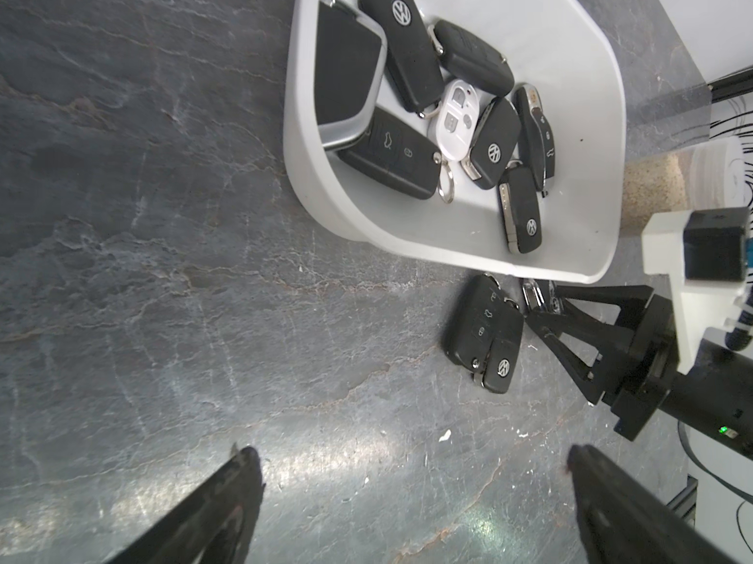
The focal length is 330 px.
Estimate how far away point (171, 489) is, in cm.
14.2
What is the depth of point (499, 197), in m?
0.262
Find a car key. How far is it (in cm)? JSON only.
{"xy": [494, 142], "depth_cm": 23.6}
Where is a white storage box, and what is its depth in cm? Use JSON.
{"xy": [530, 18], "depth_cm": 21.3}
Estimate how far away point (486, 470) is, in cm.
26.5
